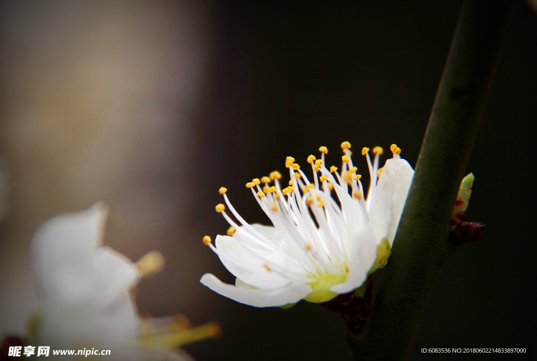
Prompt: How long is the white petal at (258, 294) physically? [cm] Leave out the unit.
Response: 1.1

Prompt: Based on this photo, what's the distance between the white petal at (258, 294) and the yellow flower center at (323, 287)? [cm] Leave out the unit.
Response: 0.7

